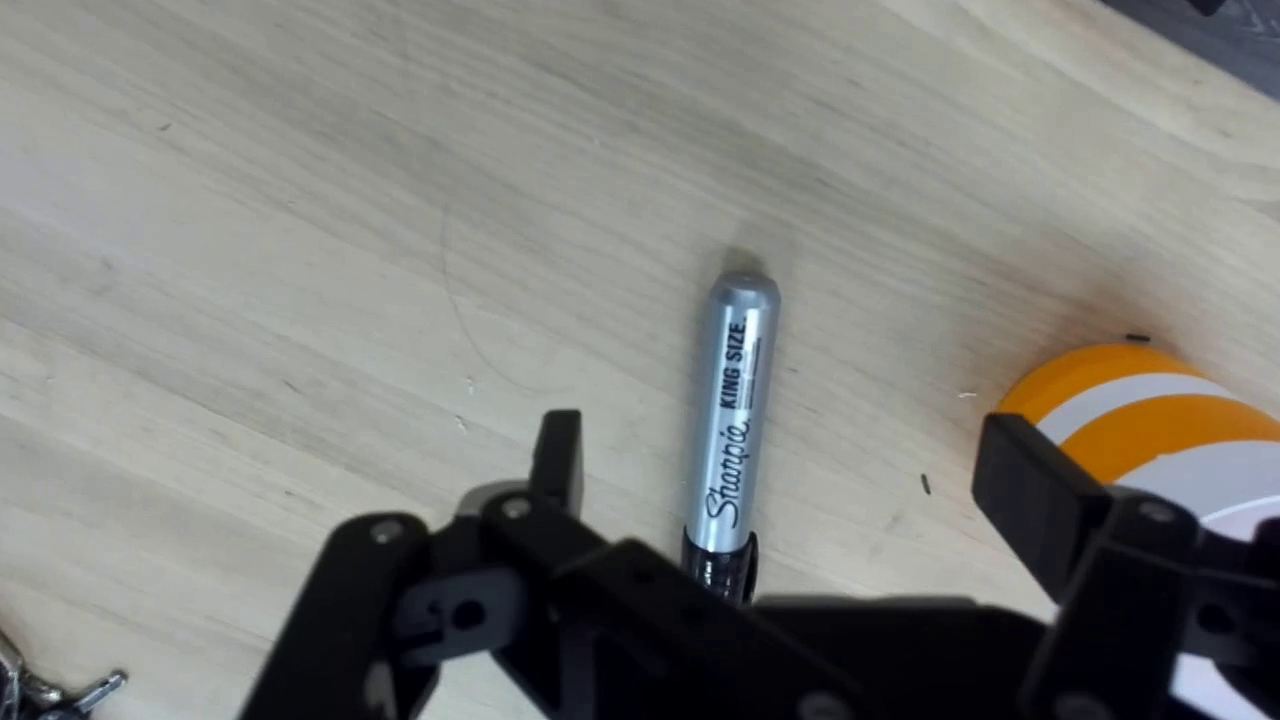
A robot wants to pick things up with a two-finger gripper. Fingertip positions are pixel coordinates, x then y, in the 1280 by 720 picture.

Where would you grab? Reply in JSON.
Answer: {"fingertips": [[663, 424], [792, 436]]}

